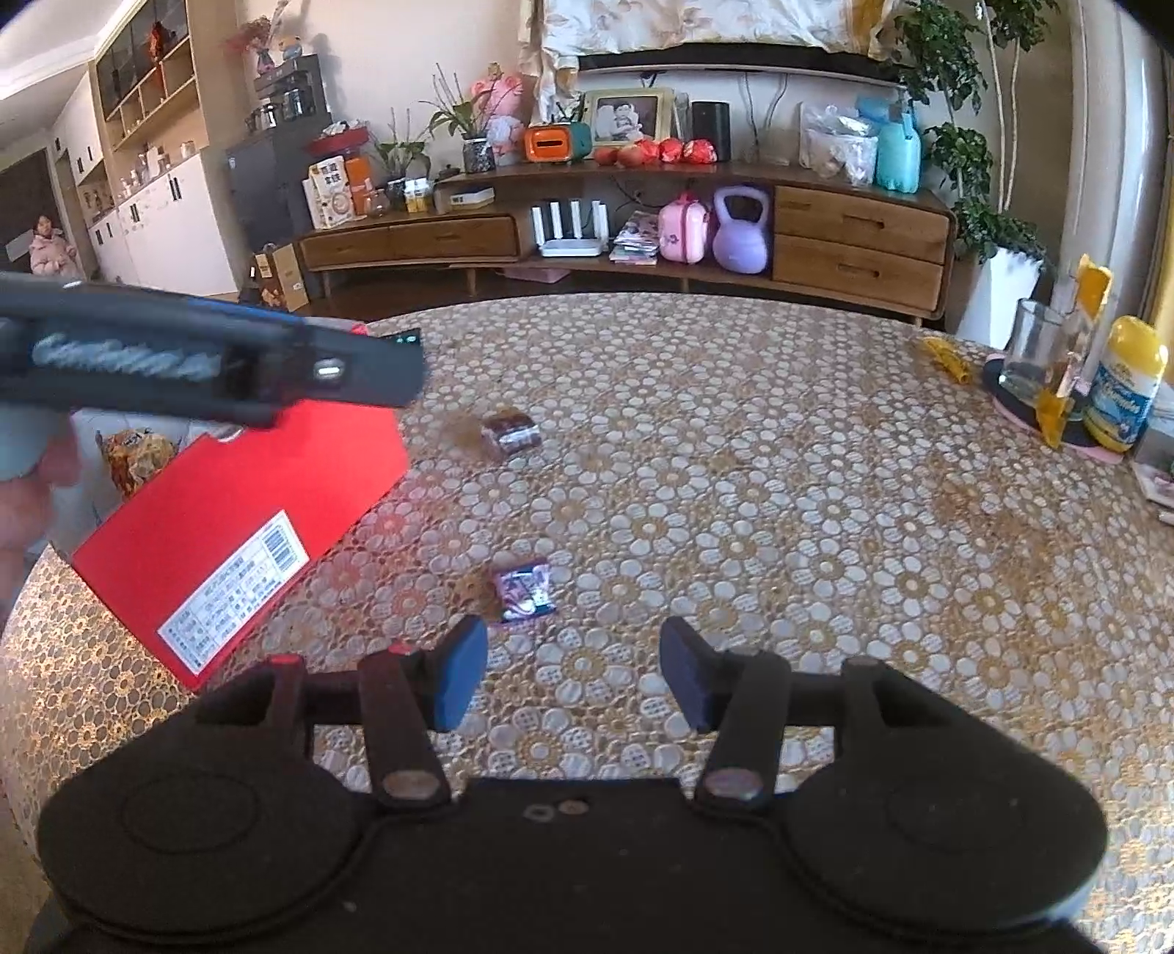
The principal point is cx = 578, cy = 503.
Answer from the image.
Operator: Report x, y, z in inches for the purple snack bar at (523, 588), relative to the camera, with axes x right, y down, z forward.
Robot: (-0.9, 1.6, 10.1)
